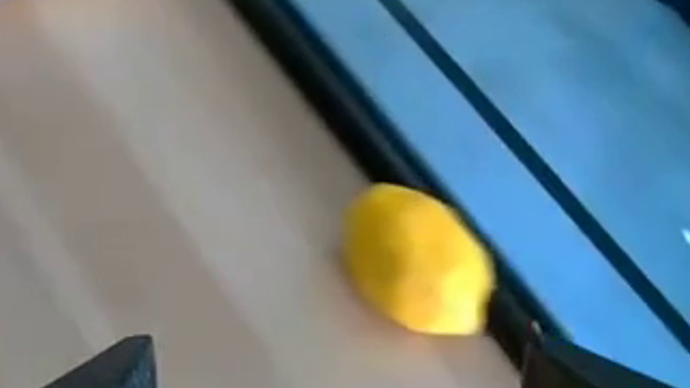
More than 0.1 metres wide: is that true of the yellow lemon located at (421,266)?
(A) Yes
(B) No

(B)

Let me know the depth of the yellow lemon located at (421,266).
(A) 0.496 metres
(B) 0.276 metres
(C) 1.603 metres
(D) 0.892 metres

(B)

